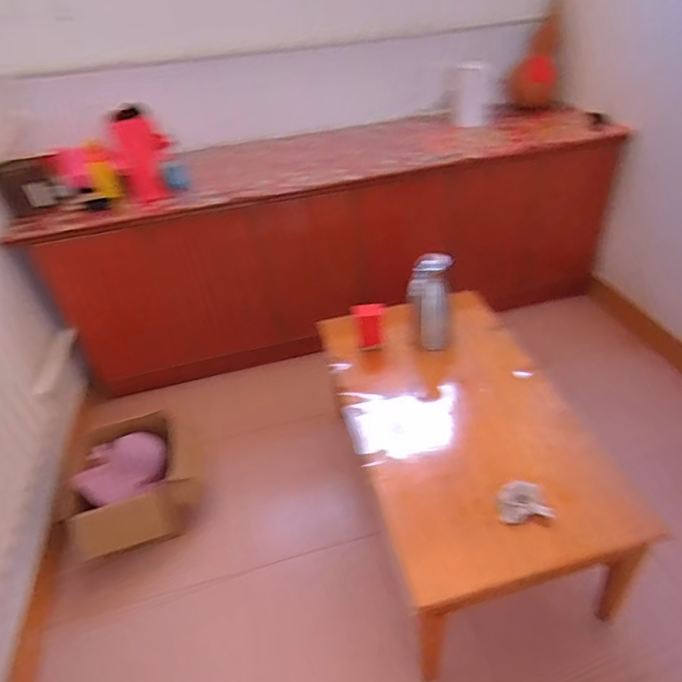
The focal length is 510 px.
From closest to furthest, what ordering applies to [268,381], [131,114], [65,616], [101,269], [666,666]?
[666,666]
[65,616]
[131,114]
[101,269]
[268,381]

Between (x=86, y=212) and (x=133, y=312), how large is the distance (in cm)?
41.1

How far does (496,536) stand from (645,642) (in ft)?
1.957

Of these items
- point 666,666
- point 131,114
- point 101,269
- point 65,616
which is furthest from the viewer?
point 101,269

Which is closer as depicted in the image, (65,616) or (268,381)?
(65,616)

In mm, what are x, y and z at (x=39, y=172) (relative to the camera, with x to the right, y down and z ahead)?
(-1059, -591, 1921)

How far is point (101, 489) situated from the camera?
164.5 centimetres

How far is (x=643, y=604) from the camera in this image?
132.2 centimetres

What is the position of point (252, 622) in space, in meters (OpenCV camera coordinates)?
(-0.244, 0.780, 1.376)

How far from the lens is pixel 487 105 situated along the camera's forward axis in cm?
247.3

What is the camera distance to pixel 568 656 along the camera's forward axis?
126.0 cm

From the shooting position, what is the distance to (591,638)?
128.1 centimetres

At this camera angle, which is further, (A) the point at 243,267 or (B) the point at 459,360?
(A) the point at 243,267

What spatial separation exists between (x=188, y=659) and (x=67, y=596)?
0.407m

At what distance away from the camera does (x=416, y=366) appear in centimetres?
169.8

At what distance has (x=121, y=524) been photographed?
5.089ft

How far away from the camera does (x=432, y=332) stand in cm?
165.2

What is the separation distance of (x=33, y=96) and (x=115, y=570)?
6.725ft

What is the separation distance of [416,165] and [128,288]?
1.273 metres

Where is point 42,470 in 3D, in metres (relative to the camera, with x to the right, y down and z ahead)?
(-0.910, 0.402, 1.598)

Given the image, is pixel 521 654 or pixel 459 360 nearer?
pixel 521 654

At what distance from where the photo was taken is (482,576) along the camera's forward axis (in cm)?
109.1

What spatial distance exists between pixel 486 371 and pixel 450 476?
46.0cm
